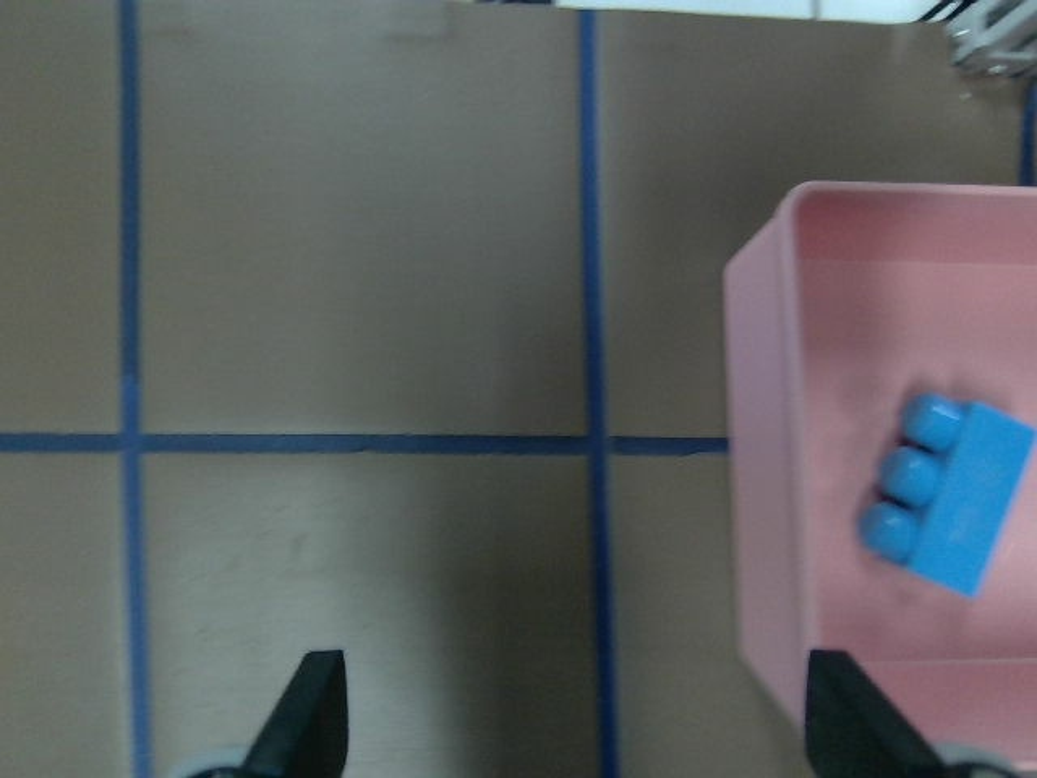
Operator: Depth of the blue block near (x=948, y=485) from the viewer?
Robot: 389 mm
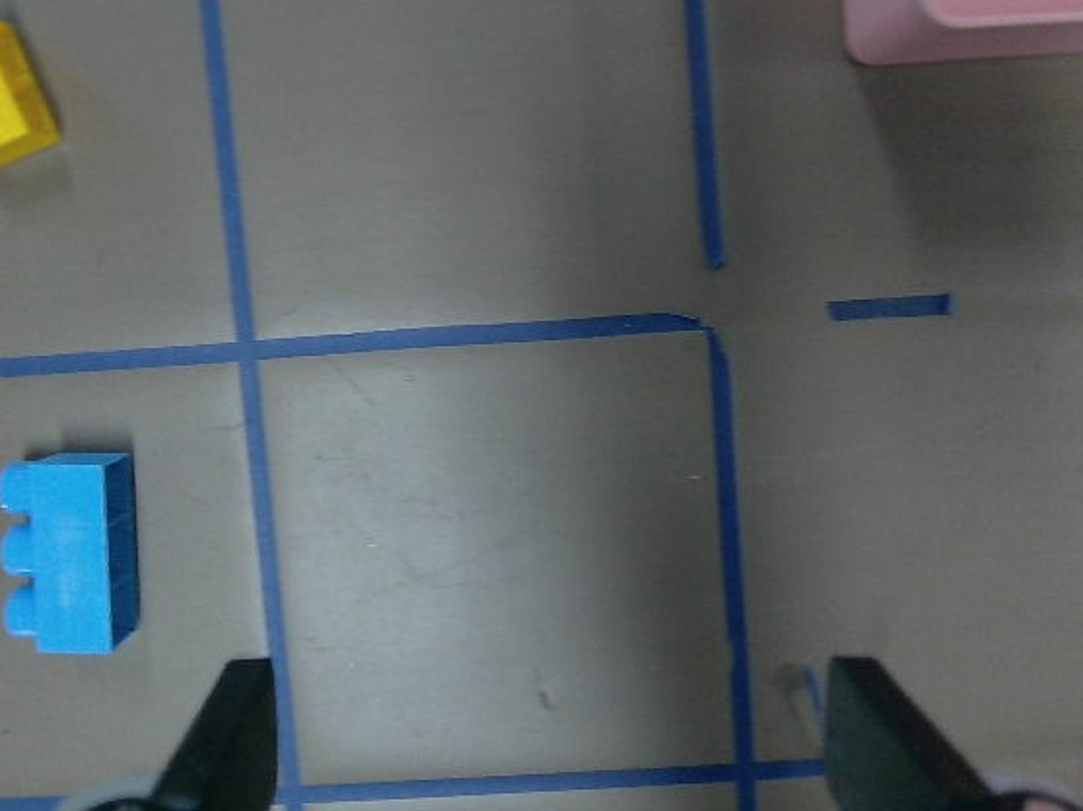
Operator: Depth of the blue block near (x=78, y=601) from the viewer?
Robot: 451 mm
